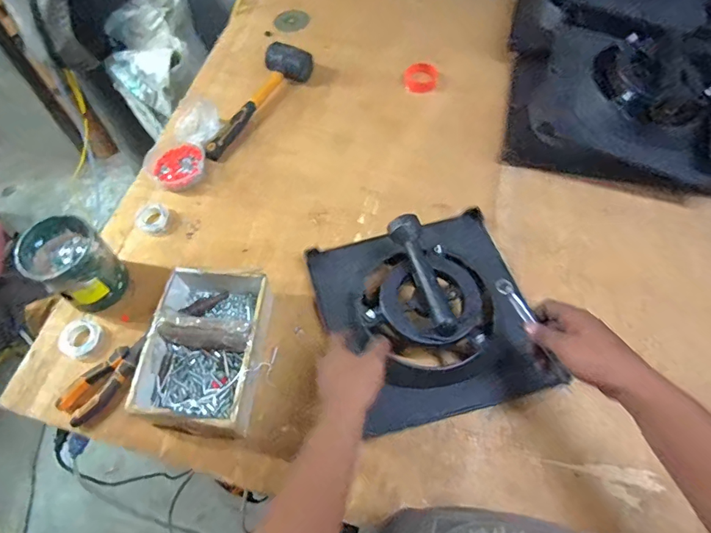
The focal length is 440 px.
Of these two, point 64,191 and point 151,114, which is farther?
point 64,191

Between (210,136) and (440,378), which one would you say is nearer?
(440,378)

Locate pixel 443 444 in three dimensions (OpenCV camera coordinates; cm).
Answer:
(11.2, 23.4, 59.2)

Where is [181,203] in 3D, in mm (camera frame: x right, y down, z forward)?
(-322, -116, 776)

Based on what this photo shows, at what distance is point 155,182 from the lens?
78.3 centimetres

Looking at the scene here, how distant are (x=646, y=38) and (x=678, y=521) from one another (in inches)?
29.34

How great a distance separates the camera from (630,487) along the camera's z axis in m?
0.578

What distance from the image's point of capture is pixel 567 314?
1.703 ft

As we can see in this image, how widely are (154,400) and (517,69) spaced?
0.908 meters

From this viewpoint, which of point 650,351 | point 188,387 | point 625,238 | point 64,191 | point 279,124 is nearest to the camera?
point 188,387

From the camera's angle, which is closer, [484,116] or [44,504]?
[484,116]

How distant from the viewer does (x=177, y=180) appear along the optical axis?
77.0 centimetres

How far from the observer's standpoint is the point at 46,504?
115.2 cm

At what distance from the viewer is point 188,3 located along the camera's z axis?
47.73 inches

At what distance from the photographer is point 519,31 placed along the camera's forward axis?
95.1 cm

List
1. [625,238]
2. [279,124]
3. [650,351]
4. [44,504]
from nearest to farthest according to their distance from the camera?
[650,351] < [625,238] < [279,124] < [44,504]

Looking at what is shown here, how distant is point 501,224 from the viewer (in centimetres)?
77.0

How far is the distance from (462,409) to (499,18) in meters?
0.910

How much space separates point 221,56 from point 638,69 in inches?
31.58

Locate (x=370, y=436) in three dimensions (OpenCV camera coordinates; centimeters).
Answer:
(1.7, 22.6, 58.6)

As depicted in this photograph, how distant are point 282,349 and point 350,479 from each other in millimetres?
242

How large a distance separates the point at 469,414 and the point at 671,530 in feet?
0.803

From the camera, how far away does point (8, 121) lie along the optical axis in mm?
1646
